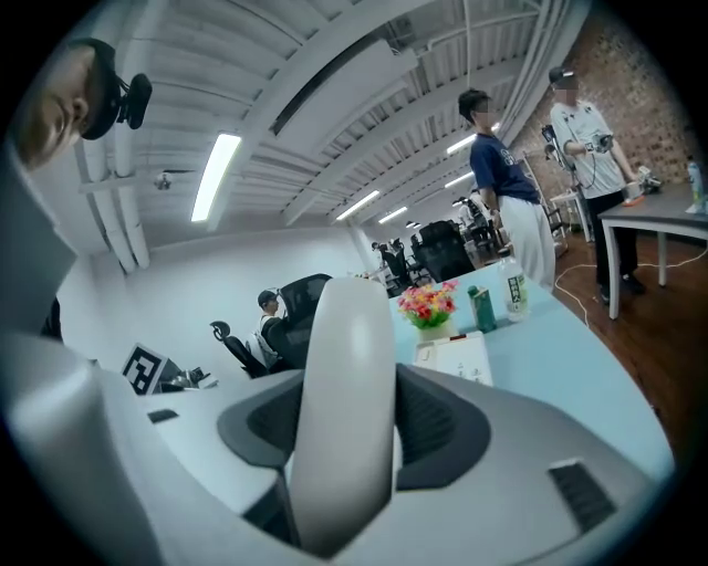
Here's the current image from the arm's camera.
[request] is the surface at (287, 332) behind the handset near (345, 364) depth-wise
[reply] yes
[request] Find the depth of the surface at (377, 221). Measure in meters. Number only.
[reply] 4.738
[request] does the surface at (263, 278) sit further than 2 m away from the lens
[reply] yes
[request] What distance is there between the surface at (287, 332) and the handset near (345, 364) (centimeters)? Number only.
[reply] 61.5
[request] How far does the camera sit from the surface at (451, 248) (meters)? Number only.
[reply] 1.344
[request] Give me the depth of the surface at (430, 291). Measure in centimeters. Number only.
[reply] 40.9
